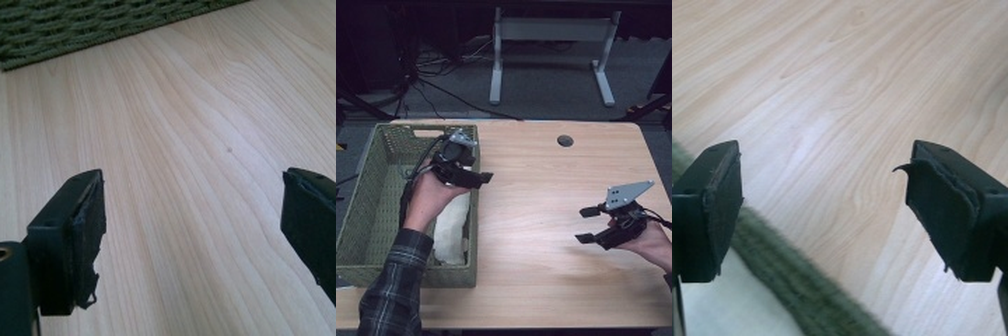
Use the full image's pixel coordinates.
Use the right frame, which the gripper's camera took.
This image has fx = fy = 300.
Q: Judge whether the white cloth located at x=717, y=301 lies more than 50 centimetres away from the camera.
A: nope
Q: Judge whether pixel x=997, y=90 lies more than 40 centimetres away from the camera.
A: nope
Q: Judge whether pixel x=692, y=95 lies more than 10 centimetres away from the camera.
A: yep
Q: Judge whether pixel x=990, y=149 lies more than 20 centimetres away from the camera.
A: yep
